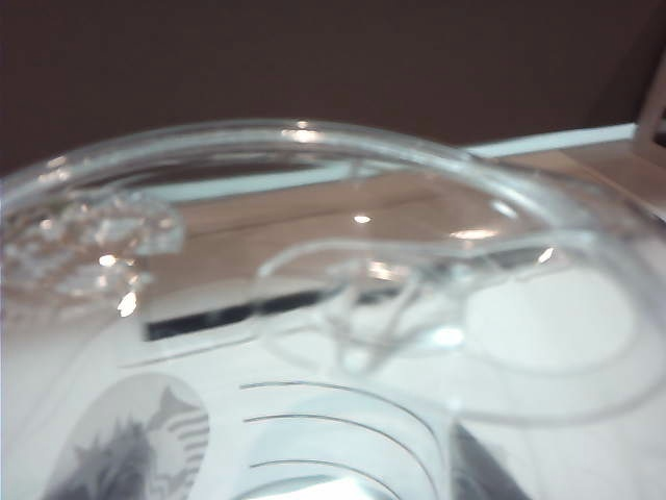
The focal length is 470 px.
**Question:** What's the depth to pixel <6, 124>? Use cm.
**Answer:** 27.7 cm

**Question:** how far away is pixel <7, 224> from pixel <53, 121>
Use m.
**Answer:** 0.069 m

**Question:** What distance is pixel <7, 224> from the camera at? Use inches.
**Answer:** 11.4 in

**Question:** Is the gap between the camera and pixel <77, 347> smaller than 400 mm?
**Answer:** Yes

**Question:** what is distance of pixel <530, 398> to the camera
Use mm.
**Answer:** 229 mm

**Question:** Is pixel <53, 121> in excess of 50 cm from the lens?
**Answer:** No

